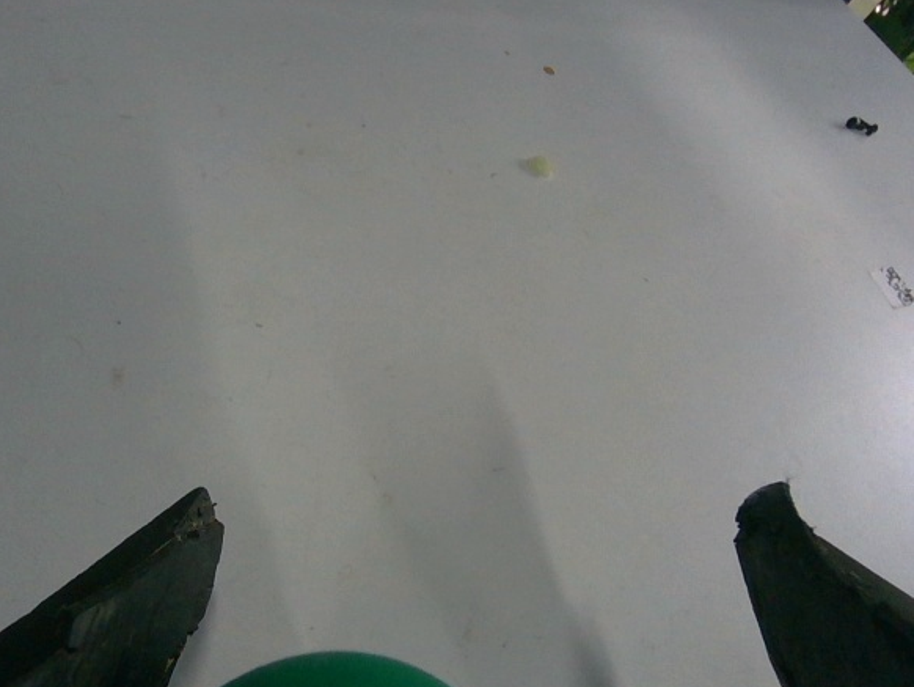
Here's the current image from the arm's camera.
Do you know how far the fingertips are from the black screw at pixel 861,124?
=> 318 mm.
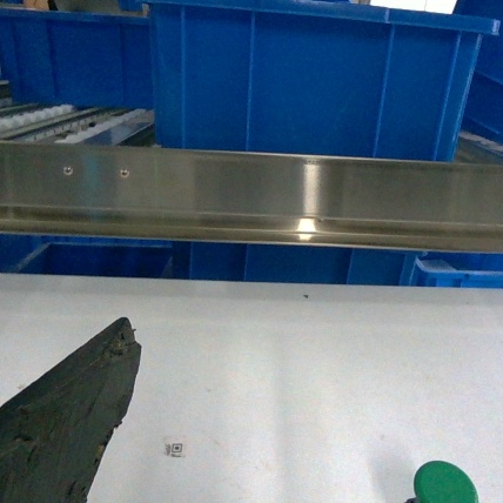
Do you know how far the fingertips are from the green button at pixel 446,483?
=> 260 mm.
